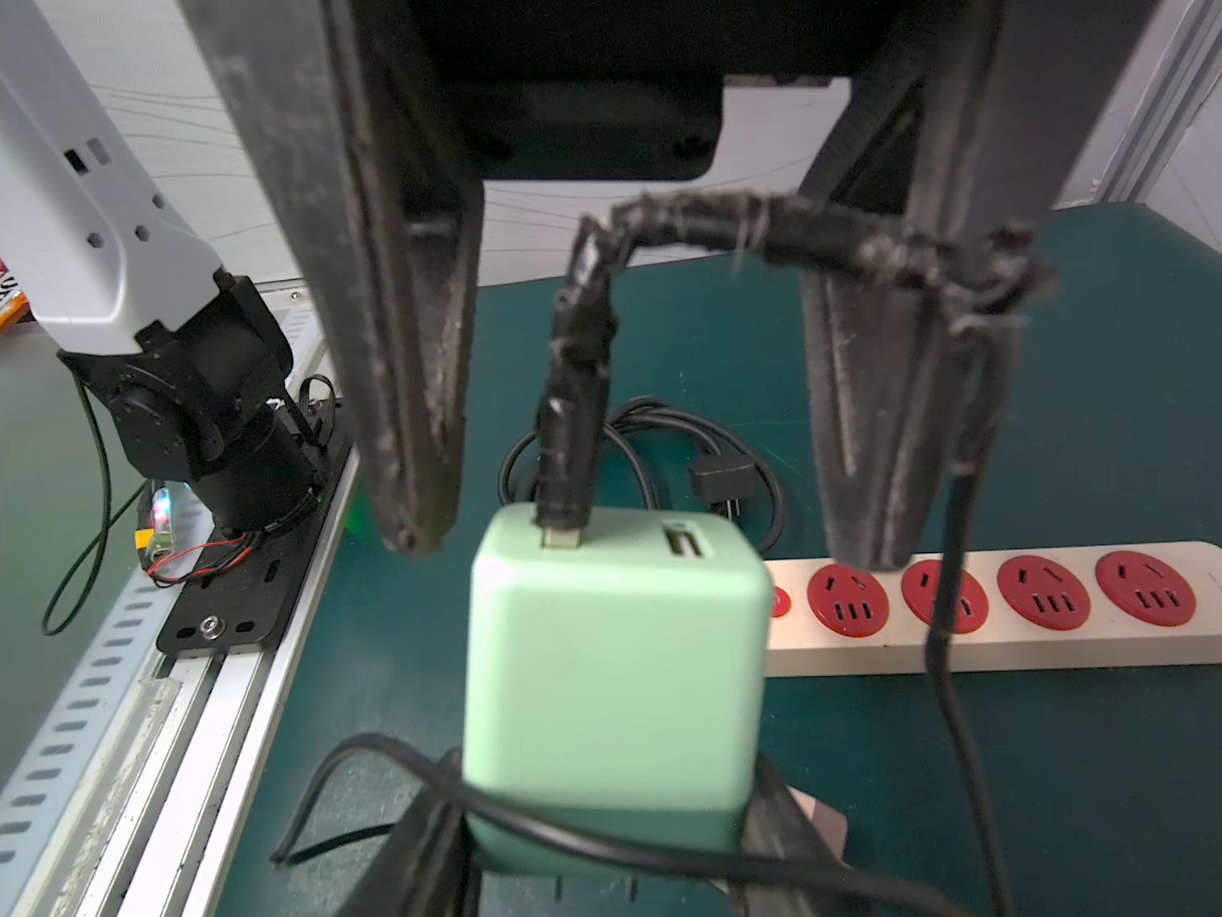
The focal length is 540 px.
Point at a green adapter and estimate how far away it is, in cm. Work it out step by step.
Pixel: (614, 631)
Edge pixels: (469, 656), (762, 687)
Span in the image = √((762 − 469)² + (687 − 656)²) = 295 px
Physical span ≈ 4.1 cm
Distance from the camera = focal length × physical span / span in the image = 540 × 4.1 / 295 = 7.5 cm
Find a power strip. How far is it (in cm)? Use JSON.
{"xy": [1197, 614], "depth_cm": 25.5}
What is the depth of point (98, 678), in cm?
31.1
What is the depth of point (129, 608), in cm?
34.1
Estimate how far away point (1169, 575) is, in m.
0.267
